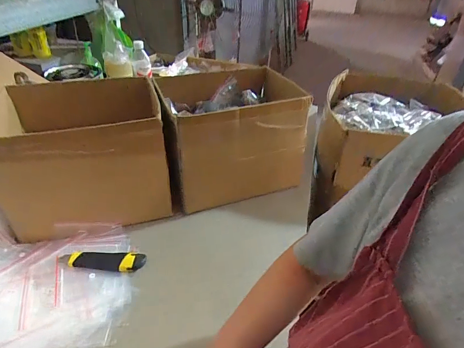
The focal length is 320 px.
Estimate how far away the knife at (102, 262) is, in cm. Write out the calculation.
Opposite edges: (59, 261), (145, 262)
True size across the view ≈ 16.6 cm
Size in the image = sqrt((145 - 59)^2 + (262 - 261)^2) = 86 px
Distance from the camera = focal length * true size / size in the image = 320 * 16.6 / 86 = 61.8 cm
